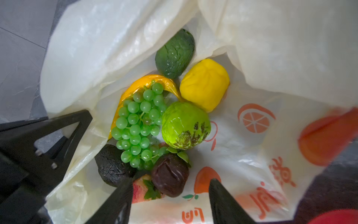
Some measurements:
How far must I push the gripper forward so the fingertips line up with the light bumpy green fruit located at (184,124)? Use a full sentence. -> Along where the gripper points, the separation between its tips and the light bumpy green fruit located at (184,124) is 7.6 centimeters.
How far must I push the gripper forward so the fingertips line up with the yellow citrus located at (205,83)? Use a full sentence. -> Along where the gripper points, the separation between its tips and the yellow citrus located at (205,83) is 11.1 centimeters.
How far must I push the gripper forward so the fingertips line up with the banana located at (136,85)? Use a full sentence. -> Along where the gripper points, the separation between its tips and the banana located at (136,85) is 15.5 centimeters.
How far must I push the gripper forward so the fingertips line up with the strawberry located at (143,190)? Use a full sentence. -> Along where the gripper points, the separation between its tips and the strawberry located at (143,190) is 5.7 centimeters.
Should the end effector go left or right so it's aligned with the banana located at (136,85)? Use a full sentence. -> To line up with the banana located at (136,85), the gripper must shift left.
